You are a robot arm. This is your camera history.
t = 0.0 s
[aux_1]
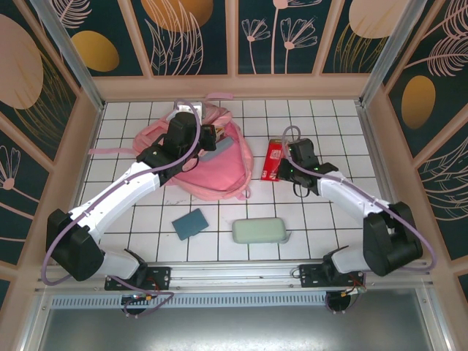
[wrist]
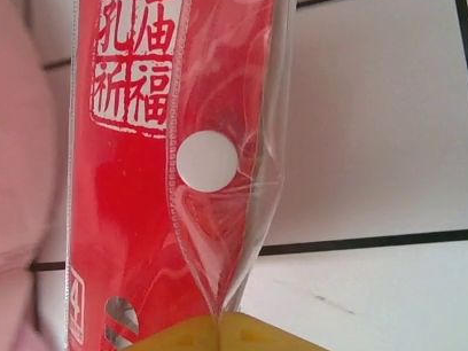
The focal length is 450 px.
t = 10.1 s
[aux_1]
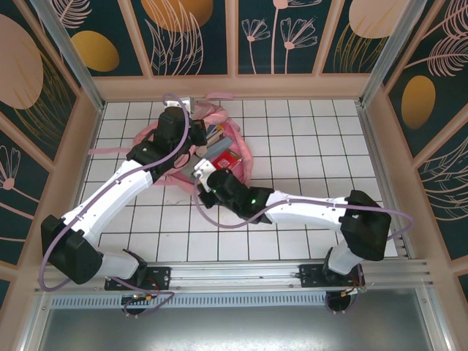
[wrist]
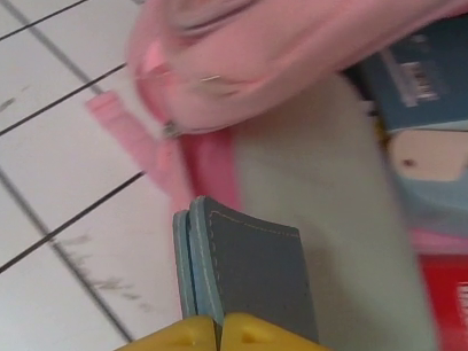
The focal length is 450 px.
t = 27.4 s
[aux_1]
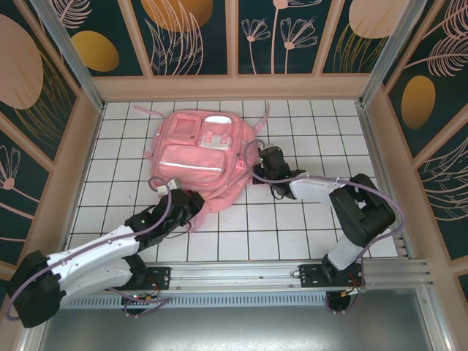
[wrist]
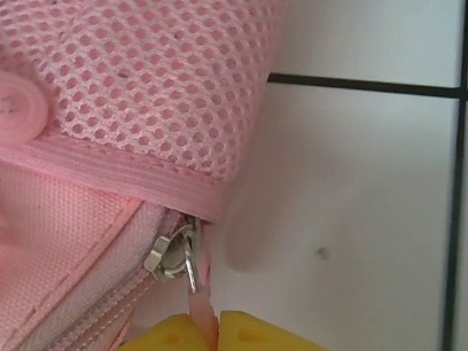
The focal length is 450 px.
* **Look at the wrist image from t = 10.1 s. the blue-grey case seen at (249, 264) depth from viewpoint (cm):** 11.9
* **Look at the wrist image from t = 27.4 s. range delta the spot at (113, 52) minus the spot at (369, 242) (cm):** -4.9
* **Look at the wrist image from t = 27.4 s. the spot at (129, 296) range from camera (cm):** 10.2
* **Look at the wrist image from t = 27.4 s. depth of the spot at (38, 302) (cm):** 8.6
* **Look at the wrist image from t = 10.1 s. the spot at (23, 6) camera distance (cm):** 41.9
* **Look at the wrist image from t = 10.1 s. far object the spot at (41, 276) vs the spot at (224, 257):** spot at (41, 276)
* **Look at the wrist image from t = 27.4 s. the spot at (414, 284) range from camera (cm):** 13.7
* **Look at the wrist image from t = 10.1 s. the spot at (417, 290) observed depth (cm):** 19.8
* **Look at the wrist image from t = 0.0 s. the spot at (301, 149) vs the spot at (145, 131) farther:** spot at (301, 149)
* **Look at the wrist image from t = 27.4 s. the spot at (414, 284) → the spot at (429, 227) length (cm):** 1.8
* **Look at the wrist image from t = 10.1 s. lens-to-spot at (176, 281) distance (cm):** 28.0
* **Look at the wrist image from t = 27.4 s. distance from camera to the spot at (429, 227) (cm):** 14.1
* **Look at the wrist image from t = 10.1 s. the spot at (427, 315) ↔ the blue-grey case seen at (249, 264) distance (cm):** 11.1
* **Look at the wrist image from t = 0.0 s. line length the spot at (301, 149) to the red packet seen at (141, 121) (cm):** 9.9
